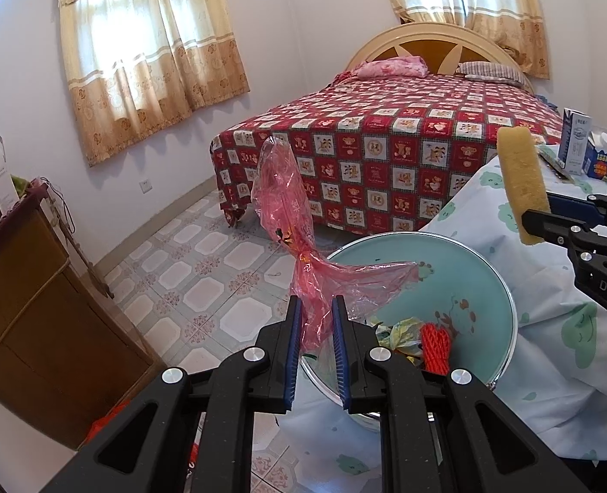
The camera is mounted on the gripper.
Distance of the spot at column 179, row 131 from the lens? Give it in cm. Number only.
181.2
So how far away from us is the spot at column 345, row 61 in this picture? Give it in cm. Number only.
238.5
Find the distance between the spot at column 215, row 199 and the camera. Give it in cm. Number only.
204.1
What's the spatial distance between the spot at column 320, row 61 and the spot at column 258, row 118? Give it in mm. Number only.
2001
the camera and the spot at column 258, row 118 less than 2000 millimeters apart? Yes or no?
Yes
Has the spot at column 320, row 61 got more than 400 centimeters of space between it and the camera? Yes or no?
No
